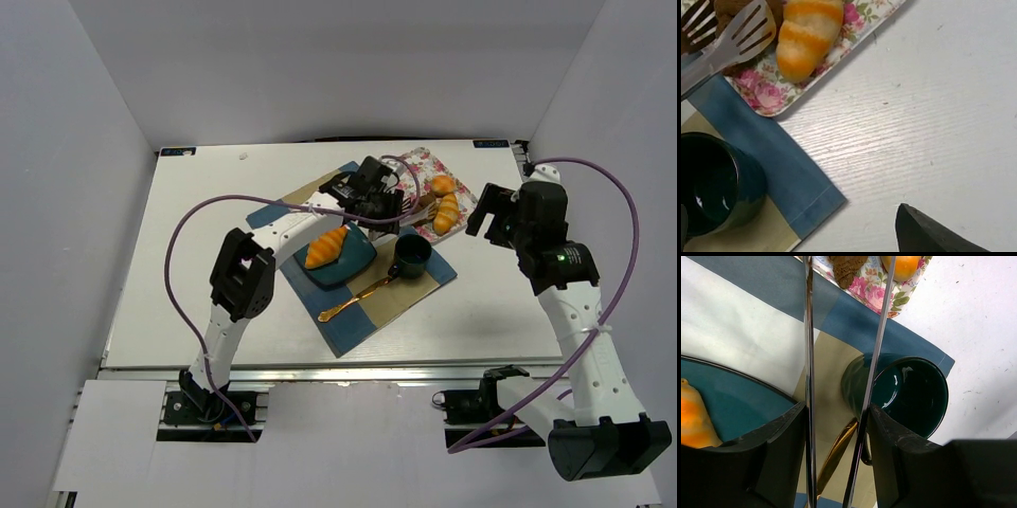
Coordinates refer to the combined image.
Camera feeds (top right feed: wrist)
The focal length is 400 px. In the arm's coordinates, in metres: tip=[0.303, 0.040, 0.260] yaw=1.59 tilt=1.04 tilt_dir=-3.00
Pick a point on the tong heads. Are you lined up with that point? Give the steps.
Tong heads: pixel (737, 37)
Going straight down, the gripper lands at: (855, 222)
Error right in the image ≈ -0.095 m
Error up in the image ≈ 0.163 m
Image right, in the arm's axes = (cos(yaw), sin(yaw)) = (cos(1.59), sin(1.59)) = (-0.019, 1.000)
Image up, in the arm's axes = (-sin(yaw), cos(yaw)) = (-1.000, -0.019)
Move = error right * image right + error up * image up = -0.095 * (-0.019, 1.000) + 0.163 * (-1.000, -0.019) = (-0.161, -0.098) m
New position = tip + move = (0.303, 0.040) + (-0.161, -0.098) = (0.142, -0.058) m
Length of the move = sqrt((-0.161)^2 + (-0.098)^2) = 0.188 m
Lined up (within 0.02 m)? 0.188 >= 0.02, so no
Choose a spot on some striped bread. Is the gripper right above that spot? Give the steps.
Striped bread: pixel (809, 14)
Going straight down, the gripper lands at: (855, 222)
Error right in the image ≈ -0.037 m
Error up in the image ≈ 0.196 m
Image right, in the arm's axes = (cos(yaw), sin(yaw)) = (cos(1.59), sin(1.59)) = (-0.019, 1.000)
Image up, in the arm's axes = (-sin(yaw), cos(yaw)) = (-1.000, -0.019)
Move = error right * image right + error up * image up = -0.037 * (-0.019, 1.000) + 0.196 * (-1.000, -0.019) = (-0.195, -0.041) m
New position = tip + move = (0.303, 0.040) + (-0.195, -0.041) = (0.108, -0.001) m
Length of the move = sqrt((-0.195)^2 + (-0.041)^2) = 0.199 m
Lined up (within 0.02 m)? 0.199 >= 0.02, so no
